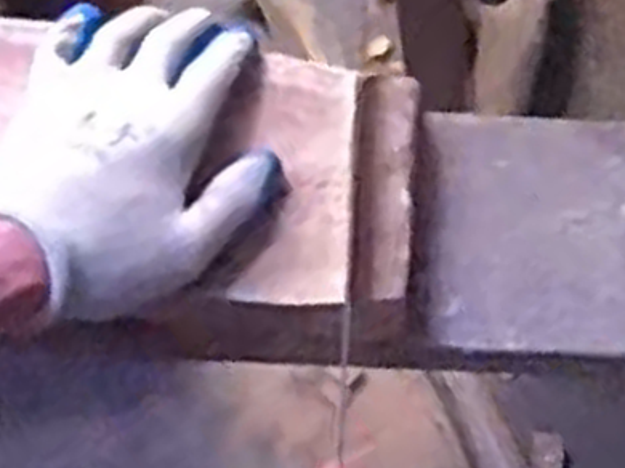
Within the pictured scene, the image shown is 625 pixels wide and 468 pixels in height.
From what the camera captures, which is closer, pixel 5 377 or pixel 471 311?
pixel 471 311

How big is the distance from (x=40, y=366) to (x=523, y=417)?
415 mm

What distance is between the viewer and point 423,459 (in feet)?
3.32

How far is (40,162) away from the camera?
1.760 ft

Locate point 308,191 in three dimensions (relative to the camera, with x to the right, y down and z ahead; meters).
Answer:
(-0.002, -0.019, 0.559)

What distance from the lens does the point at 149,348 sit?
3.505 feet

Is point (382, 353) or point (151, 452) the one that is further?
point (151, 452)

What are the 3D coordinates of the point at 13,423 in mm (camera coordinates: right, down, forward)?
(-252, 160, 1045)

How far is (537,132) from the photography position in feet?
1.99

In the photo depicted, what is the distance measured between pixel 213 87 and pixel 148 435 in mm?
536

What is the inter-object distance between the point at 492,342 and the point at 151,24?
0.22 meters

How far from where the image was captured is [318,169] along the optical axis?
56.6 centimetres

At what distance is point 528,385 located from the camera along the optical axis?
3.403ft

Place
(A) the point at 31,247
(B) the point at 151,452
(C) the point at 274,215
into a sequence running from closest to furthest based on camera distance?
(A) the point at 31,247 → (C) the point at 274,215 → (B) the point at 151,452

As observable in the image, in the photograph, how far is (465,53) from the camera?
1.18 meters

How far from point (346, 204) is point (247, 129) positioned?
0.06 metres

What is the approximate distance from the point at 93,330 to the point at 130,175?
581 millimetres

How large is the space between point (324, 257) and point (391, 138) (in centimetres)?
7.2

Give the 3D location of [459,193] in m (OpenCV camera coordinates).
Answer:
(0.071, -0.020, 0.589)

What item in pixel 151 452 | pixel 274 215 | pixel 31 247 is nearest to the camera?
pixel 31 247

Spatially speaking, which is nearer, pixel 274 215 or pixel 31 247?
pixel 31 247

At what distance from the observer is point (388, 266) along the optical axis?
1.738ft

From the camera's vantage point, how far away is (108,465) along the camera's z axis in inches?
40.41
